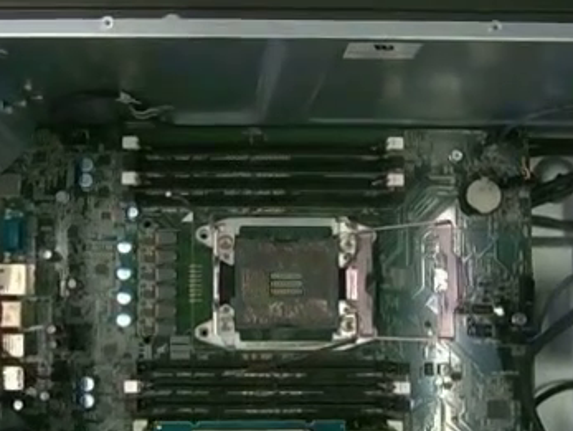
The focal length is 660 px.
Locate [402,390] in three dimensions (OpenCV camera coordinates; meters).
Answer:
(0.063, 0.096, 0.359)

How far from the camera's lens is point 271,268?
0.375 metres

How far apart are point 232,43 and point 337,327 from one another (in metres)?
0.187

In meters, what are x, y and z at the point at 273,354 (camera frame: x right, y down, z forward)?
(-0.008, 0.079, 0.370)

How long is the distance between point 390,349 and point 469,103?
0.141 meters

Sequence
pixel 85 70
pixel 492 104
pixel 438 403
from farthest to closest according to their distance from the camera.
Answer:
pixel 438 403 → pixel 492 104 → pixel 85 70

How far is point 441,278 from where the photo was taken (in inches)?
15.30

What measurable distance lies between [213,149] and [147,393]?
0.476 feet

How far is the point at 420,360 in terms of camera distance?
38.0cm

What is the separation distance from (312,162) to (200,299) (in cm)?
10.3

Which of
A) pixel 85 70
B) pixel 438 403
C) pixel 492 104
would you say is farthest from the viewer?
pixel 438 403

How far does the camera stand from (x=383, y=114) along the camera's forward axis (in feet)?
1.225

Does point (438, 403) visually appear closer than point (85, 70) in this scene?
No

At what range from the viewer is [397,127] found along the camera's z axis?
1.300 feet

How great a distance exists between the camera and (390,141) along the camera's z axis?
37.8 cm

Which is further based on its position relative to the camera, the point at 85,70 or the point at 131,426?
the point at 131,426

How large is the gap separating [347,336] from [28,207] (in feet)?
0.648

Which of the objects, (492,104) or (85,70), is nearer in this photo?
(85,70)

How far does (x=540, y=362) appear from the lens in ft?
1.316

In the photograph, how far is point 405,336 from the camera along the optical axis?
1.251 feet

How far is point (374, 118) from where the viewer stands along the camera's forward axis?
38.2cm

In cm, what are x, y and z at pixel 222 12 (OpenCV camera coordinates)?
(-2.3, -7.2, 23.7)

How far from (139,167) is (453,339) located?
0.205 meters
